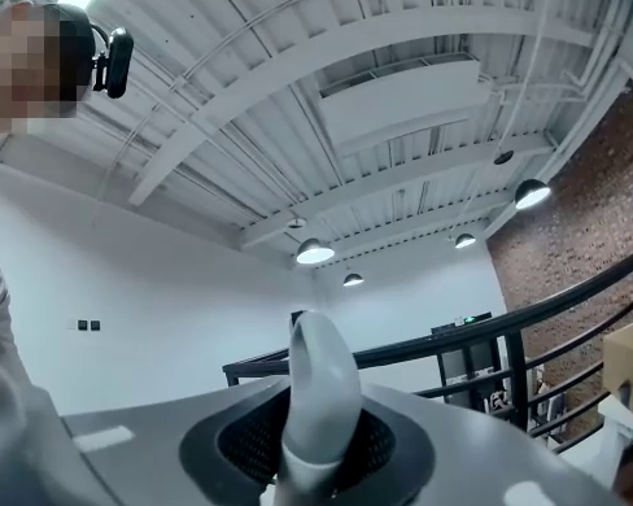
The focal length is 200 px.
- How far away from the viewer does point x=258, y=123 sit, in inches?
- Roughly 65.6 in from the viewpoint.
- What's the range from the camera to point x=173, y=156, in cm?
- 141.3 cm, roughly.
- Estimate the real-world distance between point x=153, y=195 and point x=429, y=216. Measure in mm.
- Straight line: 4672 mm.
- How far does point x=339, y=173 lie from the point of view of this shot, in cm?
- Around 251.0 cm.
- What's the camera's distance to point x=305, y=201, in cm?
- The depth is 289.2 cm.
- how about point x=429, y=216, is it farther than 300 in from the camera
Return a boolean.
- false
